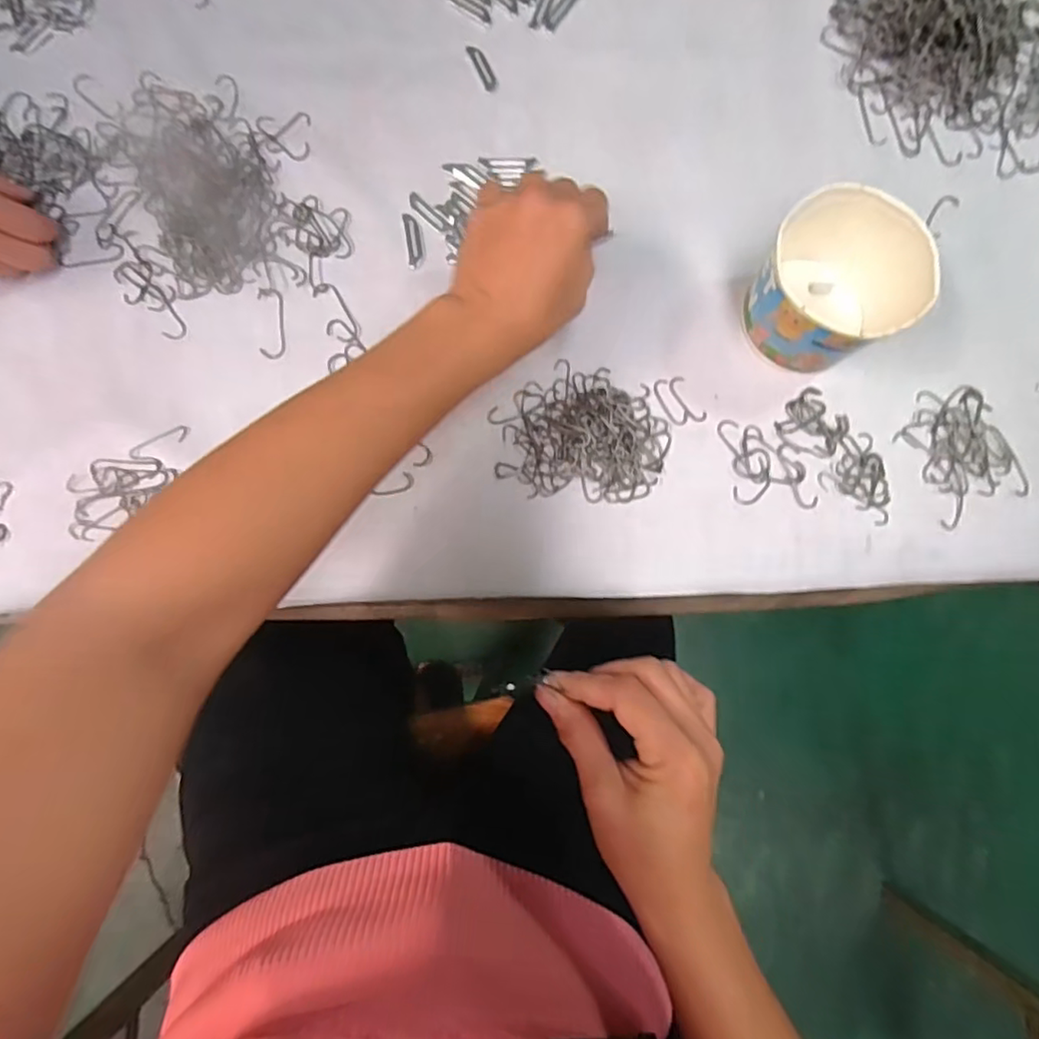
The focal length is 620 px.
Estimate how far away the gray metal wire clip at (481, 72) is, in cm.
44.5
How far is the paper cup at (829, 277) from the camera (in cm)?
37.8
